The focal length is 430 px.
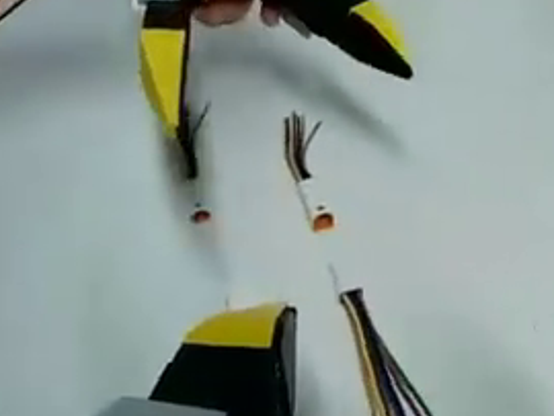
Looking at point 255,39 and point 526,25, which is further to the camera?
point 526,25

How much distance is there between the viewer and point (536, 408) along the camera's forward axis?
129 mm

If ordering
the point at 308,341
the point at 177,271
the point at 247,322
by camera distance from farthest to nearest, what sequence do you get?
the point at 177,271
the point at 308,341
the point at 247,322

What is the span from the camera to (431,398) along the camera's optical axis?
141mm

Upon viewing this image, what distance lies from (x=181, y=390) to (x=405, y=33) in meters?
0.357

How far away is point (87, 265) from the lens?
19.4cm

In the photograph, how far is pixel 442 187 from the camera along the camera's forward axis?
0.216 m

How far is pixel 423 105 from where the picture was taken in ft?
0.893

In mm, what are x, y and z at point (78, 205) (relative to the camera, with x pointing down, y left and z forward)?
(4, 109, 220)

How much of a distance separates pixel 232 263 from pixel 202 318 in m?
0.031

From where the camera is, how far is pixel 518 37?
356 millimetres

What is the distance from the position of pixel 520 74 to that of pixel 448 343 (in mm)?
255

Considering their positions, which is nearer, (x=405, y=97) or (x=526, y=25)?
(x=405, y=97)

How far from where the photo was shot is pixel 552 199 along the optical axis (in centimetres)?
20.2

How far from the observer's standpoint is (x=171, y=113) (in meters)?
0.178

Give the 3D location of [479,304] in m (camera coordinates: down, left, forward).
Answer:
(0.043, -0.081, 0.166)

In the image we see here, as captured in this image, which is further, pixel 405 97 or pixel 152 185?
pixel 405 97

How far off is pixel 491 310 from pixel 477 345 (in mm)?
19

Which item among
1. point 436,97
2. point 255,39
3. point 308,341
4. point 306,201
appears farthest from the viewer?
point 255,39

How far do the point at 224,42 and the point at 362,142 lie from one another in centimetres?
17.2

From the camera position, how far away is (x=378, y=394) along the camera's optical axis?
0.145m

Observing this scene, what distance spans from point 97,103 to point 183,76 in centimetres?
13.8

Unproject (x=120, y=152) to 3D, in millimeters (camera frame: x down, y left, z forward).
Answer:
(-28, 96, 250)
